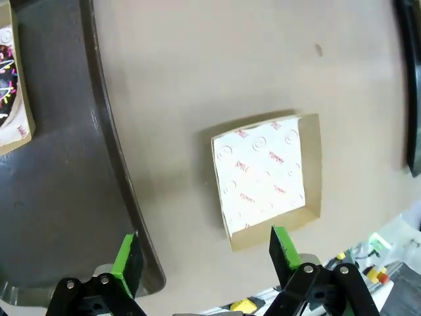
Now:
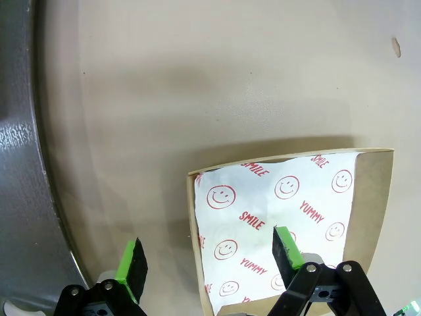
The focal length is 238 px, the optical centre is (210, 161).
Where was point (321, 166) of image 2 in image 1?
[277, 129]
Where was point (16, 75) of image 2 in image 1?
[77, 91]
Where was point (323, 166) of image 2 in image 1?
[278, 128]
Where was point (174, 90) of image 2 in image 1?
[192, 95]
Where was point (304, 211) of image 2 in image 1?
[271, 157]
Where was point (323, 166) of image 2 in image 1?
[278, 129]
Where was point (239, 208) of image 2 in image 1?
[235, 159]
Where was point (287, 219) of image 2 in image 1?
[262, 164]
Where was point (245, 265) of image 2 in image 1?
[242, 197]
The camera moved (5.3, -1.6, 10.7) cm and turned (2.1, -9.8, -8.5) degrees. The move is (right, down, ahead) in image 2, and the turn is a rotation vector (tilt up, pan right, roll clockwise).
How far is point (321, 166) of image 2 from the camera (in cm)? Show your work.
Same point in image 1: (277, 129)
Lens distortion: too large to triangulate
Estimated depth ≈ 15.5 cm
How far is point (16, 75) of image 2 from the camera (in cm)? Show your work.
Same point in image 1: (77, 91)
Lens distortion: too large to triangulate
Estimated depth ≈ 12.0 cm
